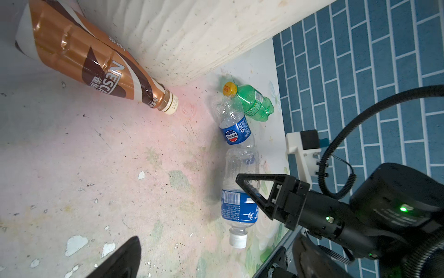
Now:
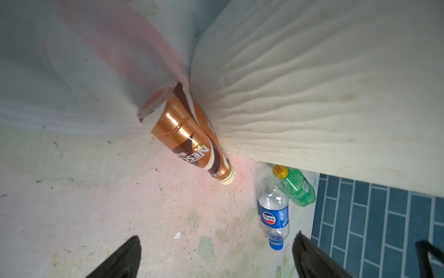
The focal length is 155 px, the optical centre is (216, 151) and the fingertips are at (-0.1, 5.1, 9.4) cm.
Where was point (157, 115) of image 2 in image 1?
[28, 32]
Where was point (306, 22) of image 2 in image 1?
out of view
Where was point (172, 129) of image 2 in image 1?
[59, 46]
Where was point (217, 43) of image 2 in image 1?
out of view
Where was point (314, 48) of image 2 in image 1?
out of view
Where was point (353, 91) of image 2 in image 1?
out of view
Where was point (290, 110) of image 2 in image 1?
out of view
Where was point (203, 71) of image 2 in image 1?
out of view
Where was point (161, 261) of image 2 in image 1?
[133, 202]
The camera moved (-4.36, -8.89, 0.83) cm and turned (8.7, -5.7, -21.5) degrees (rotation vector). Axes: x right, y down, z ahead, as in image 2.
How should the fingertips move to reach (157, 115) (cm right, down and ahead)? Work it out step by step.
Same point in image 1: (28, 32)
Lens distortion: small
Without the rotation = (28, 32) rotated by (-8.7, 5.7, 21.5) degrees = (119, 29)
Disparity in y = 29 − 115 = -86 px
Pixels from centre = 29 − 151 = -122 px
Depth = (focal length × move down − pixels from centre × move ahead) ÷ disparity = (155 × (-8.89) − (-122) × 0.83) ÷ (-86) = (-1377.95 − (-101.26)) ÷ (-86) = -1276.69 ÷ (-86) = 14.8 cm
Right of the camera ≈ -5.6 cm
Down from the camera ≈ -3.2 cm
From the fingertips = (right, down, depth) − fingertips = (-5.6, -3.2, 14.8) − (-0.1, 5.1, 9.4) = (-5.5, -8.3, 5.4) cm
If I closed now, would that point be between the fingertips? no
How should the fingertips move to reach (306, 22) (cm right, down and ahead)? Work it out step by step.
Same point in image 1: out of view, so can't triangulate
Depth by eye ≈ 9.5 cm
Right of the camera ≈ 5.5 cm
Down from the camera ≈ -7.4 cm
From the fingertips = (right, down, depth) − fingertips = (5.5, -7.4, 9.5) − (-0.1, 5.1, 9.4) = (5.6, -12.5, 0.1) cm
If I closed now, would that point be between the fingertips? no
